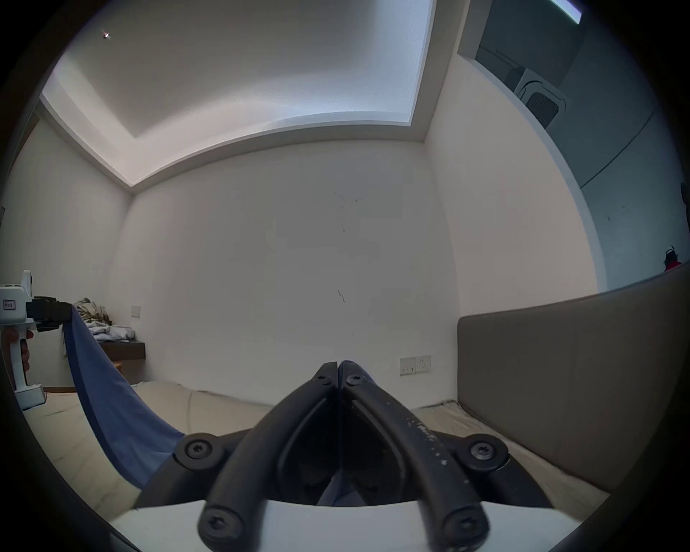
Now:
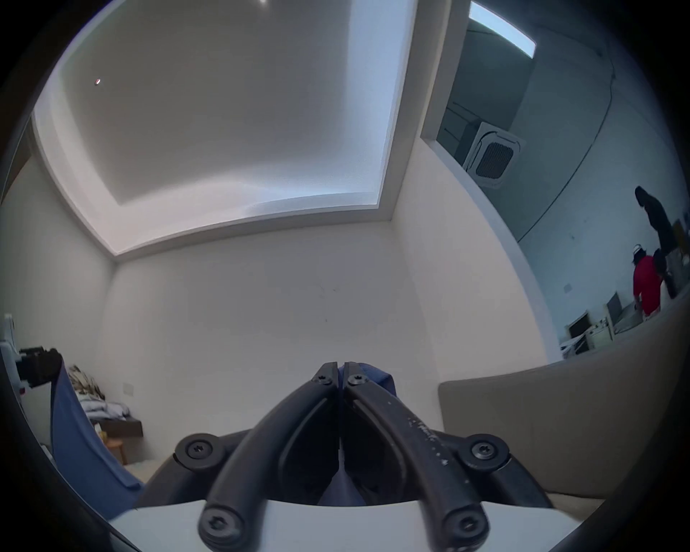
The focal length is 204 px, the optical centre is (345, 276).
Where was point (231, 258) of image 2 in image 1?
[246, 172]
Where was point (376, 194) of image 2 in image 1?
[408, 112]
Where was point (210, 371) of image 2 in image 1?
[213, 285]
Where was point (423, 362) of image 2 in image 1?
[445, 291]
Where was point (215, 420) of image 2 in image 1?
[213, 339]
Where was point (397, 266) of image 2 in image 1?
[426, 185]
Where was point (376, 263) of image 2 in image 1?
[402, 180]
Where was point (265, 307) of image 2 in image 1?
[277, 217]
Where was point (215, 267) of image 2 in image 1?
[228, 181]
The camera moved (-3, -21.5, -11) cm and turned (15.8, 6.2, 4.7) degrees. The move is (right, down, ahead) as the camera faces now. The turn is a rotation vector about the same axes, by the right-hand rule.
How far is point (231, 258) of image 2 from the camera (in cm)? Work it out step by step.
Match in image 1: (246, 172)
Lens distortion: too large to triangulate
Depth ≈ 152.8 cm
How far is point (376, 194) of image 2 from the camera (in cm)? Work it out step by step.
Match in image 1: (408, 112)
Lens distortion: too large to triangulate
Depth ≈ 179.4 cm
